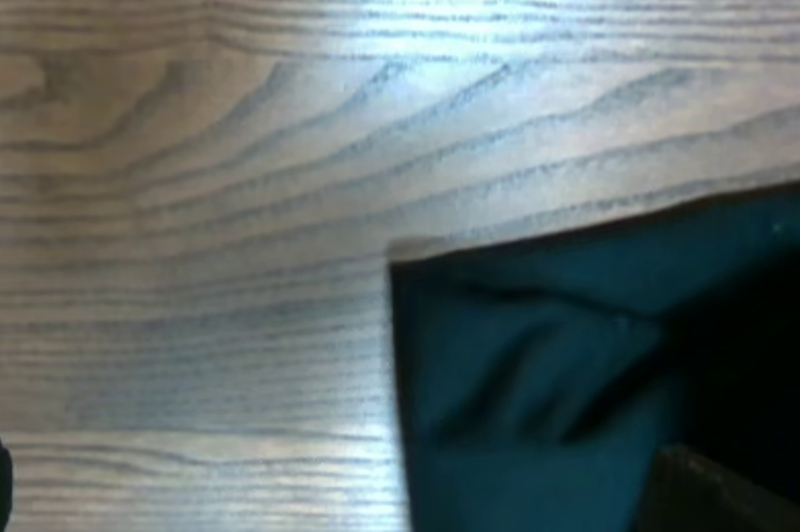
1. Sideways adjustment for the black cloth @ column 747, row 326, in centimetres? Reply in plain English.
Taken left-right from the claw, the black cloth @ column 747, row 326 is located 14.0 centimeters right.
2. if the hand moves 8 centimeters straight ahead, does it still fall short of the black cloth @ column 747, row 326
Answer yes or no.
Yes
